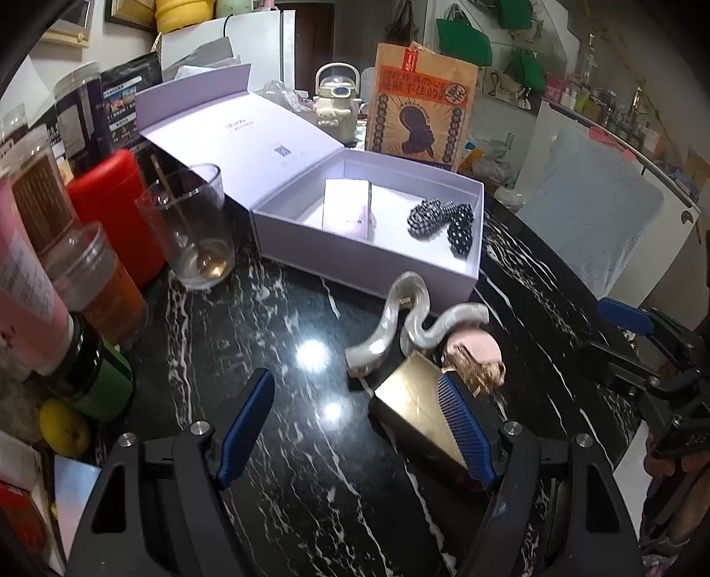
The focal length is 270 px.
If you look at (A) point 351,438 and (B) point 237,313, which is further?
(B) point 237,313

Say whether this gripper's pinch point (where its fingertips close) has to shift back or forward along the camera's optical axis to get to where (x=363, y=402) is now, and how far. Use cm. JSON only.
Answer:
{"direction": "forward", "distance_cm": 6.4}

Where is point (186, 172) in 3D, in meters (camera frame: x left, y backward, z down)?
(0.176, -0.223, -0.134)

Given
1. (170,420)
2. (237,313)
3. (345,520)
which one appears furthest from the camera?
(237,313)

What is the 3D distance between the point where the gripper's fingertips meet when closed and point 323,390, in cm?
8.0

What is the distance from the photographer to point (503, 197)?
146.1 centimetres

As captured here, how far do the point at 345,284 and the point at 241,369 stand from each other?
128 millimetres

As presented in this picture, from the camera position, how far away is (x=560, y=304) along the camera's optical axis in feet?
0.887

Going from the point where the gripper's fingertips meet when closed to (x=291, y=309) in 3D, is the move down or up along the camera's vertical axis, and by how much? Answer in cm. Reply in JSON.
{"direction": "up", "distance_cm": 2.6}

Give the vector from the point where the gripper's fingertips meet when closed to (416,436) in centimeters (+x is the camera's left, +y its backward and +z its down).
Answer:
(-3.9, -2.0, 4.9)

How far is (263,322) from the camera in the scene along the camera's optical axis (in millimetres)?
237

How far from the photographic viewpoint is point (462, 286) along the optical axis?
0.697 feet

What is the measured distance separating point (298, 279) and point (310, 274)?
1.4 cm

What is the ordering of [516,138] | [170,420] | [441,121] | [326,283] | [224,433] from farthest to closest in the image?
[516,138] > [441,121] > [326,283] > [170,420] > [224,433]

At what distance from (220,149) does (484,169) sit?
197.1cm

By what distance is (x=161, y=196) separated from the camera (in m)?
0.215

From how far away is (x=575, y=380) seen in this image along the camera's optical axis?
203 millimetres

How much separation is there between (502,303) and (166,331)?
35.0 cm

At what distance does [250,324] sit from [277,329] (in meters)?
0.027

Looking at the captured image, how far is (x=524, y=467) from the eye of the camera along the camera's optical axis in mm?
53

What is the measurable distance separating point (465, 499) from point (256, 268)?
11.37 inches

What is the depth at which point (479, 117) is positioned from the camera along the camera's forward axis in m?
1.759

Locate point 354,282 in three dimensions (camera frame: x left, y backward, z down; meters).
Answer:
(-0.001, -0.264, -0.017)

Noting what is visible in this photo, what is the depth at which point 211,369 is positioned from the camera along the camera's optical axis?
201 millimetres

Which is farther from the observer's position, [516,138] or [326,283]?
[516,138]

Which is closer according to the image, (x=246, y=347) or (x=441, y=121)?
(x=246, y=347)

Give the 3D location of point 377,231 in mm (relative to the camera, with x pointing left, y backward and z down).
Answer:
(-29, -326, -84)
